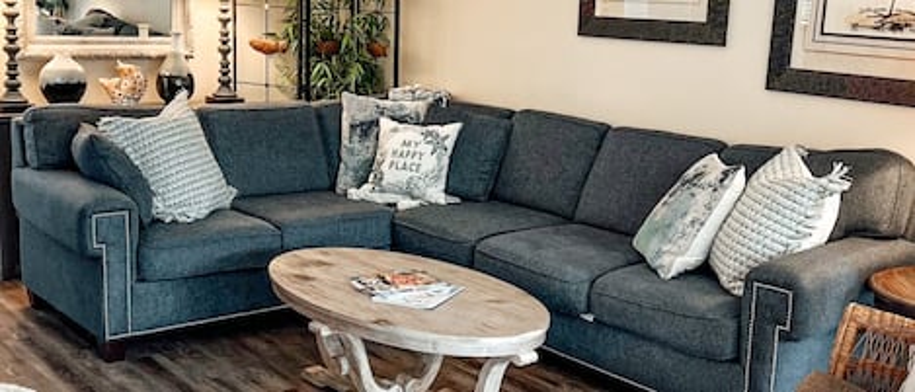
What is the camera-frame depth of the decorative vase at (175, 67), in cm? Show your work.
Edges: (173, 32), (191, 95)
Real size parallel to the image plane ≈ 34.1 cm
Size in pixels = √((191 - 173)² + (95 - 32)²) = 66 px
Focal length ≈ 1030 px
Distance from the camera = focal length × real size / size in pixels = 1030 × 34.1 / 66 = 532.2 cm
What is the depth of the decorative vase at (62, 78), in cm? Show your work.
Edges: (62, 52), (62, 103)
Real size parallel to the image plane ≈ 24.0 cm
Size in pixels = 103 - 52 = 51 px
Distance from the camera = focal length × real size / size in pixels = 1030 × 24.0 / 51 = 484.7 cm
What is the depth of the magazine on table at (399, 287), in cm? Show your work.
Edges: (351, 278), (456, 295)
Real size parallel to the image plane ≈ 33.0 cm
Size in pixels = √((456 - 351)² + (295 - 278)²) = 106 px
Distance from the camera = focal length × real size / size in pixels = 1030 × 33.0 / 106 = 320.7 cm
